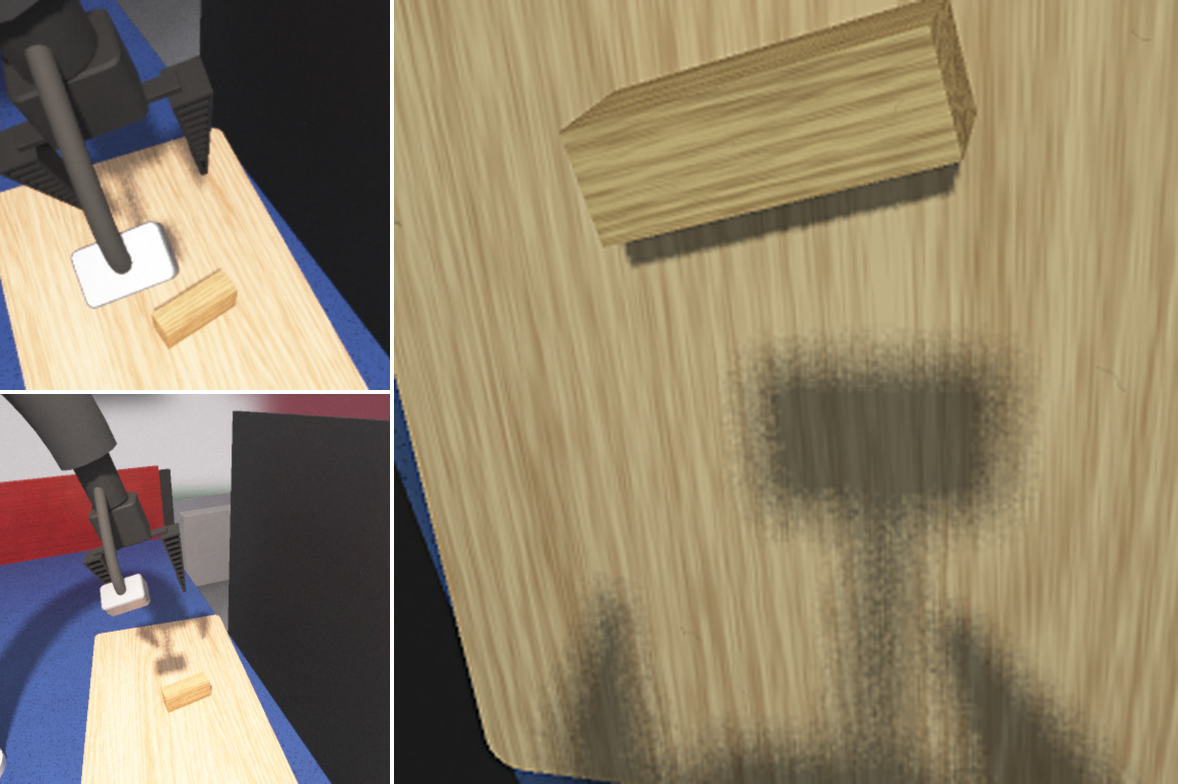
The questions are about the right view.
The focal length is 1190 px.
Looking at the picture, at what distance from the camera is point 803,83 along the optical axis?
279mm

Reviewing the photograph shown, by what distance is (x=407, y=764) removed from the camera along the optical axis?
96.8 cm

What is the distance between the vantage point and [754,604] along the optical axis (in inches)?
16.14

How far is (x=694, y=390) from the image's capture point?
375 millimetres

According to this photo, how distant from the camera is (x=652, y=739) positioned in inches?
17.76

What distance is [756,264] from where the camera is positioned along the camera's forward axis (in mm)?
350
